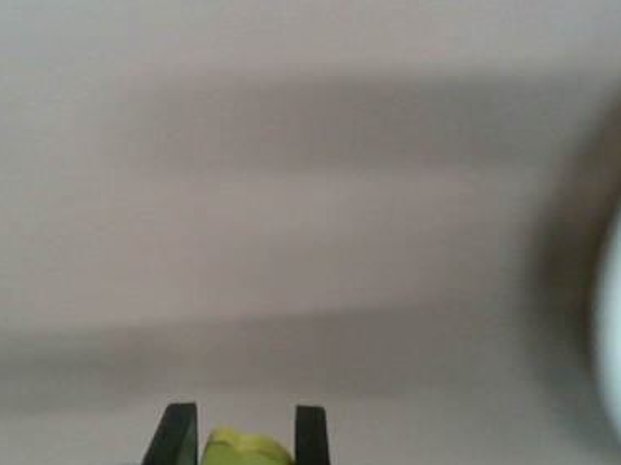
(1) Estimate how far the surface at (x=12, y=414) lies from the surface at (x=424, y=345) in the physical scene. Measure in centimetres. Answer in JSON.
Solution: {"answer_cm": 15.4}
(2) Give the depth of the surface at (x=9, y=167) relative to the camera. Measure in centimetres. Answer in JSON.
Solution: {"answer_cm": 20.4}
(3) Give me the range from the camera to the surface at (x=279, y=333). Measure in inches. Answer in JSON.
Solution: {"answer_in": 9.2}
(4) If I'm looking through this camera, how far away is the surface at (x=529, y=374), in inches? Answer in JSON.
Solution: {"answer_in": 9.8}
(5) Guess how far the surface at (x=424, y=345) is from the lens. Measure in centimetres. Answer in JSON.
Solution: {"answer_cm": 24.1}
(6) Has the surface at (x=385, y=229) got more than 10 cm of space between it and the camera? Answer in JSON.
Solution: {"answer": true}
